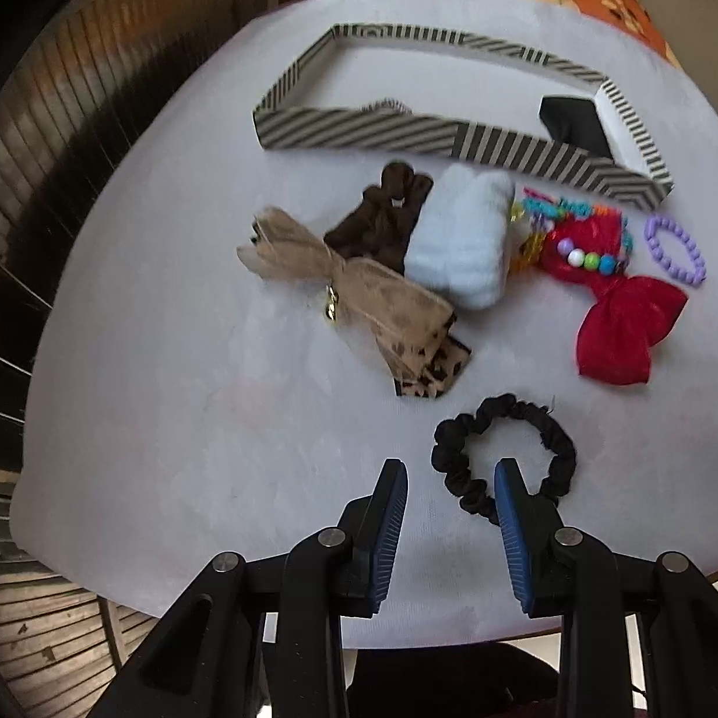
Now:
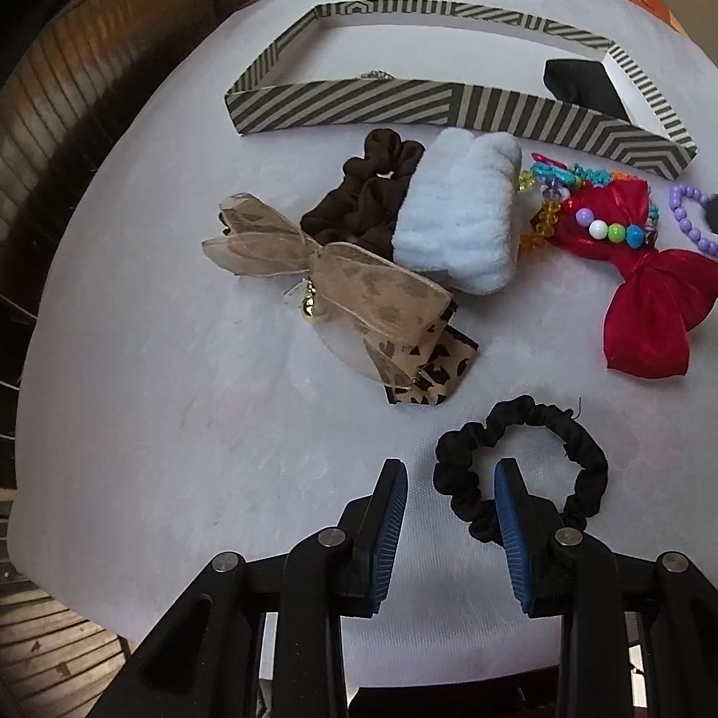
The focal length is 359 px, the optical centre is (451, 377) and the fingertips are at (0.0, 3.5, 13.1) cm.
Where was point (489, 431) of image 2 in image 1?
[479, 421]
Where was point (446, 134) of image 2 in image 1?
[452, 171]
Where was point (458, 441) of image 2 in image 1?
[452, 428]
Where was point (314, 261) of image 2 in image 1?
[338, 273]
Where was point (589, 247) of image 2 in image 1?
[568, 272]
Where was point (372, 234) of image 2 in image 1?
[386, 252]
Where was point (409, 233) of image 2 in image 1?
[418, 255]
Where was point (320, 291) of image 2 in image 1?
[342, 299]
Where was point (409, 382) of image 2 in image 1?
[415, 377]
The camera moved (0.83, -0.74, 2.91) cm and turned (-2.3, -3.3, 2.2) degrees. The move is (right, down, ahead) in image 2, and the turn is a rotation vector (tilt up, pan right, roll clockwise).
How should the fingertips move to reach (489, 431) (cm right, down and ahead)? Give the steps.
Same point in image 1: (479, 421)
Lens distortion: small
With the camera's turn undone = (479, 421) rotated by (2.3, 3.3, -2.2) degrees = (501, 405)
Disparity in y = 405 - 431 = -26 px
Pixels from centre = 405 - 377 = 28 px
Depth = (focal length * move down - pixels from centre * move ahead) / disparity = (359 * (-0.74) - 28 * 2.91) / (-26) = (-265.66 - 81.48) / (-26) = -347.14 / (-26) = 13.4 cm
Right of the camera = (x - centre x) * depth / focal length = (489 - 451) * 13.4 / 359 = 1.4 cm
Down from the camera = (y - centre y) * depth / focal length = (431 - 377) * 13.4 / 359 = 2.0 cm
From the fingertips = (right, down, depth) - fingertips = (1.4, 2.0, 13.4) - (0.0, 3.5, 13.1) = (1.4, -1.5, 0.3) cm
Would closing now pinch that exact spot? maybe
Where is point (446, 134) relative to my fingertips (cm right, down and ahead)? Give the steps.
Same point in image 1: (452, 171)
Lens distortion: large, but it mostly cancels out here
With the camera's turn undone = (452, 171) rotated by (2.3, 3.3, -2.2) degrees = (465, 151)
Disparity in x = 465 - 446 = 19 px
Pixels from centre = 465 - 451 = 14 px
Depth = (focal length * move right - pixels from centre * move ahead) / disparity = (359 * 0.83 - 14 * 2.91) / 19 = (297.97 - 40.74) / 19 = 257.23 / 19 = 13.5 cm
Right of the camera ~ -0.2 cm
Down from the camera ~ -10.9 cm
From the fingertips = (right, down, depth) - fingertips = (-0.2, -10.9, 13.5) - (0.0, 3.5, 13.1) = (-0.2, -14.4, 0.4) cm
Would closing now pinch that exact spot? no
